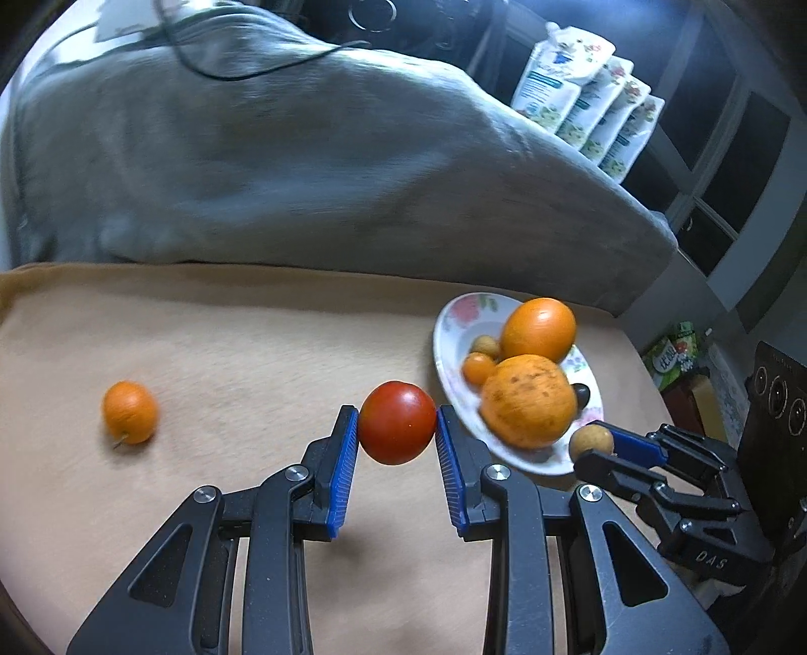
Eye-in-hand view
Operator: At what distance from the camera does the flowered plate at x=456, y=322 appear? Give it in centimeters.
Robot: 25.6 cm.
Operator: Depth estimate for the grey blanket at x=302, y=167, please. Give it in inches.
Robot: 6.9 in.
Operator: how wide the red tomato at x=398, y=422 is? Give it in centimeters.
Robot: 2.9 cm.
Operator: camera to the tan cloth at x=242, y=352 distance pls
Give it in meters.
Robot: 0.193 m.
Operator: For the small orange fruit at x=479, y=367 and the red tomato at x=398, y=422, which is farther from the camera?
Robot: The small orange fruit.
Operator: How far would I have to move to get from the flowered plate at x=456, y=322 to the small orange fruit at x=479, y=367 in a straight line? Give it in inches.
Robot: 1.7 in.
